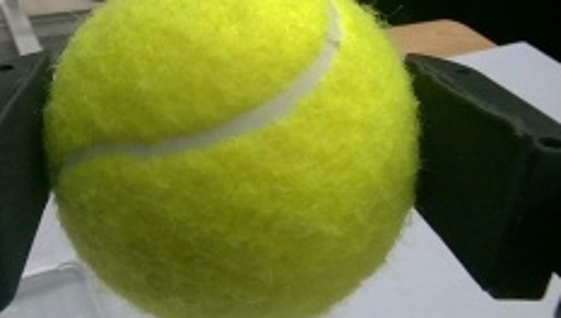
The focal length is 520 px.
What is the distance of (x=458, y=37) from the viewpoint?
727 mm

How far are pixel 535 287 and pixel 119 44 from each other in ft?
0.256

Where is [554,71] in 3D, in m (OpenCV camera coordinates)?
(0.317, -0.105, 0.670)

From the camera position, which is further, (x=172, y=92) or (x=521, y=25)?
(x=521, y=25)

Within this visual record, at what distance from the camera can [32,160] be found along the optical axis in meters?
0.089

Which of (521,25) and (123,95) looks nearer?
(123,95)

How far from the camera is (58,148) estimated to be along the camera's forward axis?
0.088 m

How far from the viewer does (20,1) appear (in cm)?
176.5

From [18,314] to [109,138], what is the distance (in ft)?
0.720

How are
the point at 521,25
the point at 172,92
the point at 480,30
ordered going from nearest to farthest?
the point at 172,92, the point at 521,25, the point at 480,30

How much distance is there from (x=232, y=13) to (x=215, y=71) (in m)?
0.010

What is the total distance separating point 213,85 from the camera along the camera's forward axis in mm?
77

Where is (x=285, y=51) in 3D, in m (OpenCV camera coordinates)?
(0.000, -0.016, 0.080)

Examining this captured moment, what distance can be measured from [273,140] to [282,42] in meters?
0.015

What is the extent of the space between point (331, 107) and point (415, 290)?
29.0 centimetres

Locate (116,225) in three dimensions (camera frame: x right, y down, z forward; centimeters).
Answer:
(-2.7, 1.1, 8.3)

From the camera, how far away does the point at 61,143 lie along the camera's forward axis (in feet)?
0.287

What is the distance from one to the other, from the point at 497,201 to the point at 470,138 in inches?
0.45

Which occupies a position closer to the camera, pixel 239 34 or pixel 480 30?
pixel 239 34

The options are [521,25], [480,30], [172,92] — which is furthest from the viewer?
[480,30]

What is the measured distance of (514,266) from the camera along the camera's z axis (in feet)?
0.298

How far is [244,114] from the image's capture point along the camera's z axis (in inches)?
3.07

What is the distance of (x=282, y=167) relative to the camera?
7.9 centimetres
